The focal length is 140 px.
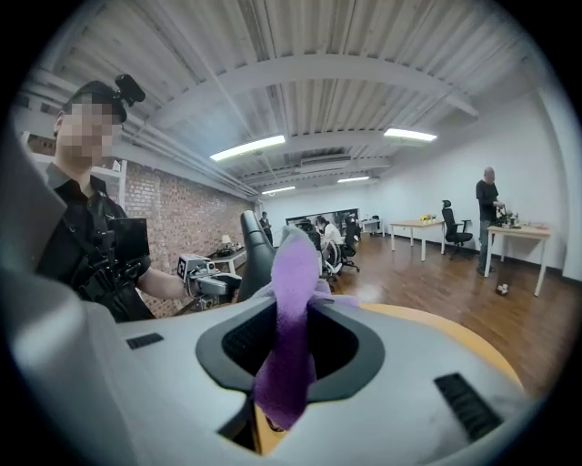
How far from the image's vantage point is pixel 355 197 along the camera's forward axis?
4880 mm

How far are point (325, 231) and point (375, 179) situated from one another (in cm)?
387.4

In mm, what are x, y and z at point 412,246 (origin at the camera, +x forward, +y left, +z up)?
(2974, -3226, -464)

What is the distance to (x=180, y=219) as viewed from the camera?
6.684 ft

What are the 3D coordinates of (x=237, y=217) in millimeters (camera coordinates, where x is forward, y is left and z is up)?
(4302, 1808, 364)

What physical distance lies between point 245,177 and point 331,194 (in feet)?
10.194

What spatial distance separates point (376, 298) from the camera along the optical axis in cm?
153.0

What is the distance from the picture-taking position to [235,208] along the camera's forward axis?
4.198m

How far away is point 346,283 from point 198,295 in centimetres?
230.8

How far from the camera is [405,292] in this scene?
143.3 centimetres

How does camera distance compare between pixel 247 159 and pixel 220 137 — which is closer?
pixel 220 137

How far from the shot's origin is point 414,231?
327.1 cm

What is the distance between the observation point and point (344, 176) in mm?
4740

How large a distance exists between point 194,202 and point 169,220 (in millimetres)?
768

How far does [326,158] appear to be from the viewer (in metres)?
3.267

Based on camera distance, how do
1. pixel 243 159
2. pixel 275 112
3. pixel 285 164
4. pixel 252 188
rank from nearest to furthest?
pixel 275 112, pixel 243 159, pixel 285 164, pixel 252 188

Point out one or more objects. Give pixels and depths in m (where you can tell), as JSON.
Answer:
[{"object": "lamp", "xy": [226, 240], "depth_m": 3.063}, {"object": "cloth", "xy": [289, 319]}]

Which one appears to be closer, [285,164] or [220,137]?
[220,137]
